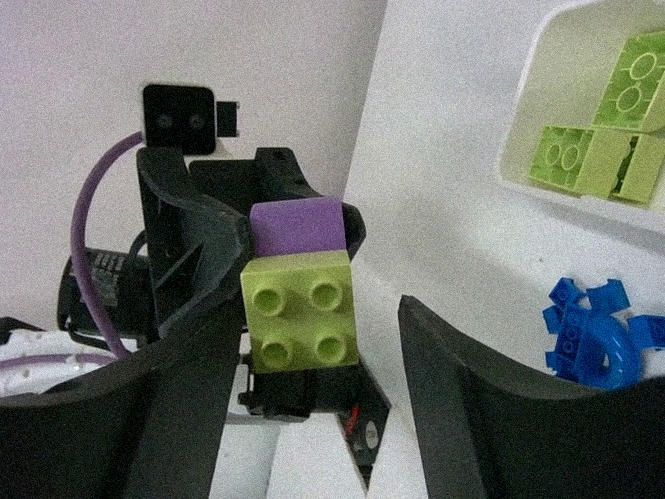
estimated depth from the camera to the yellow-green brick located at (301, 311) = 0.124 m
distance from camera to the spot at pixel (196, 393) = 0.102 m
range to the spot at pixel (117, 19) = 0.606 m
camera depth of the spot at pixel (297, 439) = 0.778 m
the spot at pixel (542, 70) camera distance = 0.229 m
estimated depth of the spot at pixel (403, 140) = 0.511 m
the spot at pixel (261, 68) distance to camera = 0.677 m
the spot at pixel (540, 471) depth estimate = 0.055 m
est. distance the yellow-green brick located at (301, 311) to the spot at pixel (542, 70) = 0.205 m
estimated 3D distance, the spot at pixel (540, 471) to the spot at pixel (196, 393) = 0.079 m
